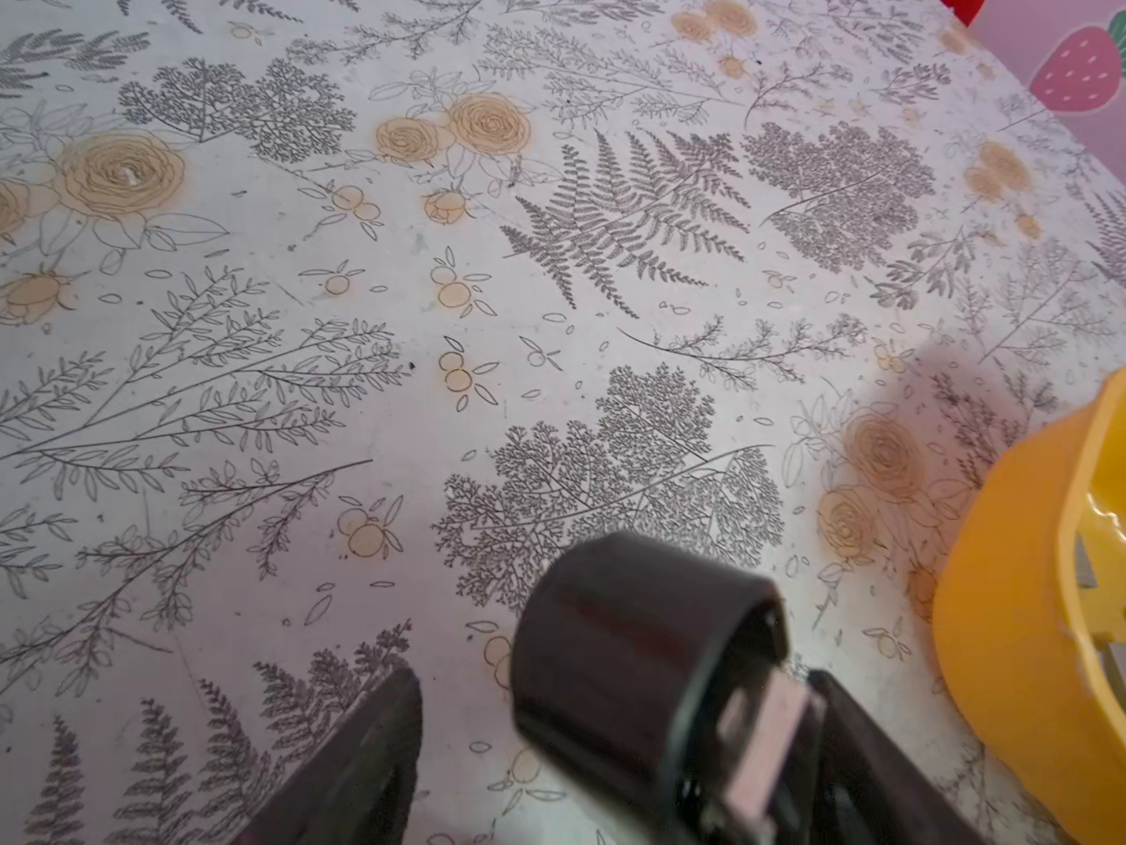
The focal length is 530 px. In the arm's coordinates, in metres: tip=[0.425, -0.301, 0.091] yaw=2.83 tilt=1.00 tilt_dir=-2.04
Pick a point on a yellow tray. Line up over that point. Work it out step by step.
Yellow tray: pixel (1006, 636)
Spot straight below the gripper: (547, 710)
Gap right in the image ≈ 0.142 m
Gap up in the image ≈ 0.017 m
Image right, in the arm's axes = (cos(yaw), sin(yaw)) = (cos(2.83), sin(2.83)) = (-0.952, 0.307)
Image up, in the arm's axes = (-sin(yaw), cos(yaw)) = (-0.307, -0.952)
Move = gap right × image right + gap up × image up = 0.142 × (-0.952, 0.307) + 0.017 × (-0.307, -0.952) = (-0.140, 0.027) m
New position = tip + move = (0.425, -0.301) + (-0.140, 0.027) = (0.285, -0.274) m
Distance to move = √((-0.140)² + 0.027²) = 0.143 m
Already lined up (within 0.02 m)? 0.143 ≥ 0.02, so no
